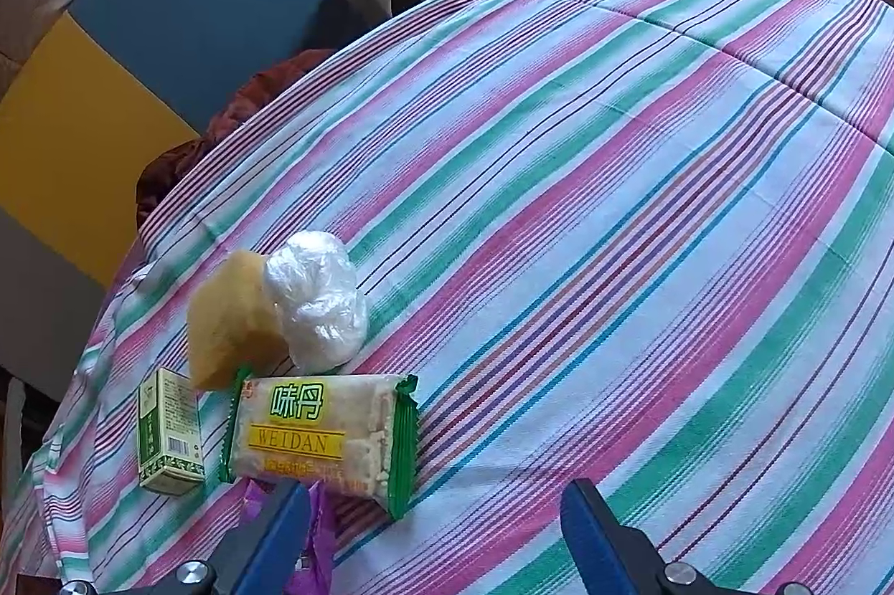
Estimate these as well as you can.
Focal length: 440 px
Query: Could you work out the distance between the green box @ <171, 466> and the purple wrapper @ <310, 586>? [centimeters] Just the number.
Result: 10.8
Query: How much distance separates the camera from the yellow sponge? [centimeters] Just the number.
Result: 20.7
